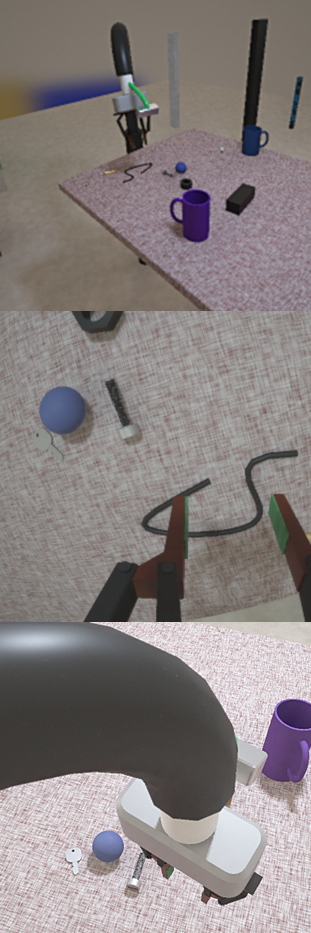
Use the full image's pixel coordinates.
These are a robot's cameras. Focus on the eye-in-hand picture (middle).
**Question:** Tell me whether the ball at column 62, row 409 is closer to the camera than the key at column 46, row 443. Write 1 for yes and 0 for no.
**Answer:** 1

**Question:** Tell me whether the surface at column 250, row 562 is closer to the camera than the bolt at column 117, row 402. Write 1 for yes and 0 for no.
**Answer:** 0

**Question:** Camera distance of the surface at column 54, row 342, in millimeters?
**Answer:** I'd say 248 millimeters.

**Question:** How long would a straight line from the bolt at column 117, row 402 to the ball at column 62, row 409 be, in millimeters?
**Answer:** Looks like 49 millimeters.

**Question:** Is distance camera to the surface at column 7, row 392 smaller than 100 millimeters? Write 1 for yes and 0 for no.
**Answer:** 0

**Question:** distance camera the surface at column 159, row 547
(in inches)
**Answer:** I'd estimate 11.5 inches.

